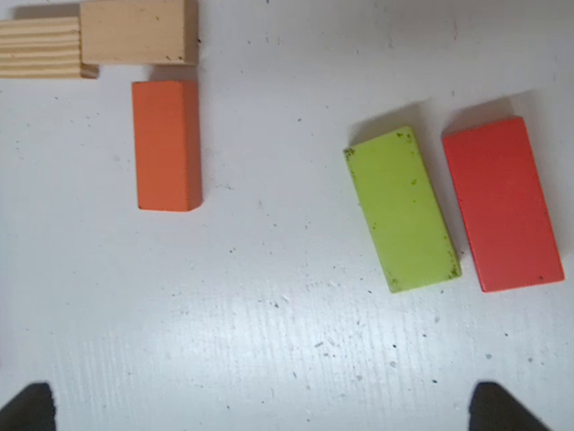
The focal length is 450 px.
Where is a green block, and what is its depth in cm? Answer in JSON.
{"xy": [387, 167], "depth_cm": 19.1}
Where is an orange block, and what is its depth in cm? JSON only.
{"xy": [166, 102], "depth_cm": 22.0}
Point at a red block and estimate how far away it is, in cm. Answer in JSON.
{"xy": [490, 153], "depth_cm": 17.7}
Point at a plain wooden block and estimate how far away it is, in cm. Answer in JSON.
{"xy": [135, 30], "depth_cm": 22.2}
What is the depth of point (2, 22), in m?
0.25
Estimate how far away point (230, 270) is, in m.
0.23
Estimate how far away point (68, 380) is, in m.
0.27
